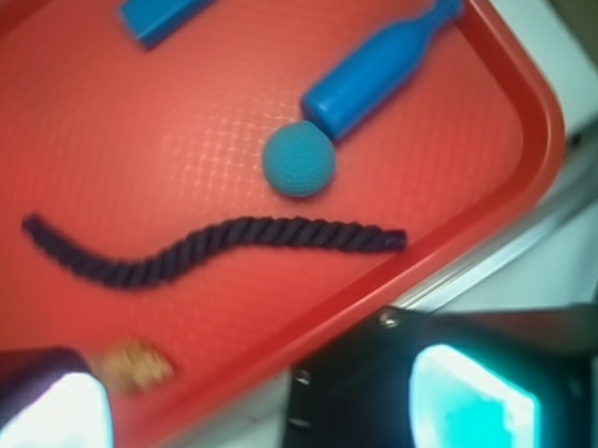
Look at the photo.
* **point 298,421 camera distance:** 241 mm.
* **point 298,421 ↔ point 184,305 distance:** 95 mm.
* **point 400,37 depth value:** 234 mm.
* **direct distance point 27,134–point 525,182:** 309 mm.
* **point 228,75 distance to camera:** 262 mm.
